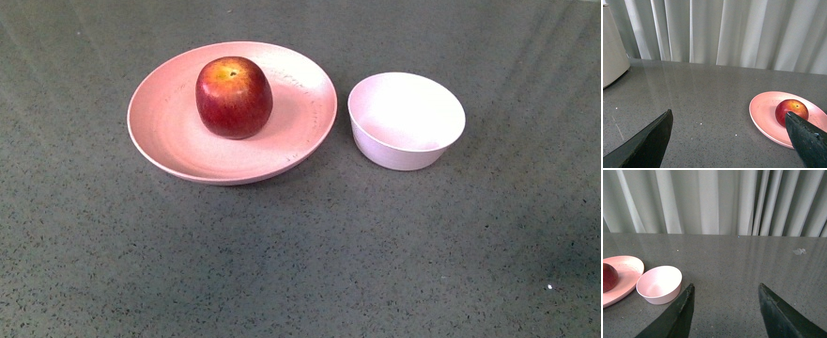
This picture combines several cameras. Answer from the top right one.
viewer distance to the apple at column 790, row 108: 0.366 m
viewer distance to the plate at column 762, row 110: 0.452 m
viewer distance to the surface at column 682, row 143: 0.350 m
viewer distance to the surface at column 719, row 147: 0.343 m
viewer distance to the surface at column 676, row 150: 0.333 m
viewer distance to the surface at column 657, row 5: 0.632 m
